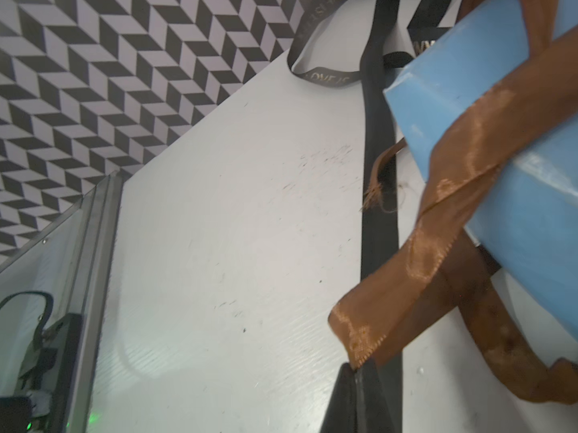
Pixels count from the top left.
Question: Distance of pixel <155, 300> from the lens? Answer in millimeters.
Answer: 282

Question: The box located at <561, 170>: more than 31 mm from the lens or not? (Y/N)
Answer: Y

Question: Guess how far pixel <39, 218> is from the lens. Answer in millimeters.
Answer: 481

Question: Hey, which is nearer the camera, pixel <406, 16> or pixel <36, 352>?
Answer: pixel <406, 16>

Question: what is distance of pixel <245, 366> to the camera
Answer in millimeters.
Answer: 194

Question: checking depth order, pixel <374, 341> or pixel <362, 210> nearer the camera?
Answer: pixel <374, 341>

